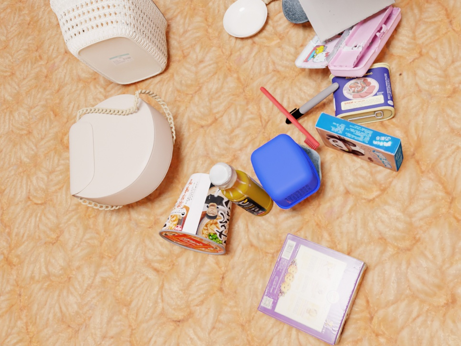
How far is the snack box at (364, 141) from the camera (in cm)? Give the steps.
Opposite edges: (315, 126), (403, 156)
Physical span ≈ 16.6 cm
Span in pixels = √((403 − 315)² + (156 − 126)²) = 93 px
Focal length ≈ 440 px
Depth = focal length × physical span / span in pixels = 440 × 16.6 / 93 = 78.5 cm
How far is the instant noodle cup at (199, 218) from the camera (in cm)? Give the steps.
Opposite edges: (208, 174), (171, 242)
Physical span ≈ 14.4 cm
Span in pixels = √((208 − 171)² + (242 − 174)²) = 77 px
Depth = focal length × physical span / span in pixels = 440 × 14.4 / 77 = 82.3 cm
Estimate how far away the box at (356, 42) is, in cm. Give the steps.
Opposite edges: (400, 8), (333, 75)
Physical span ≈ 18.3 cm
Span in pixels = √((400 − 333)² + (75 − 8)²) = 95 px
Depth = focal length × physical span / span in pixels = 440 × 18.3 / 95 = 84.8 cm
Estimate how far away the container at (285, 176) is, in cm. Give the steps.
Opposite edges: (267, 142), (304, 199)
Physical span ≈ 11.9 cm
Span in pixels = √((304 − 267)² + (199 − 142)²) = 68 px
Depth = focal length × physical span / span in pixels = 440 × 11.9 / 68 = 77.0 cm
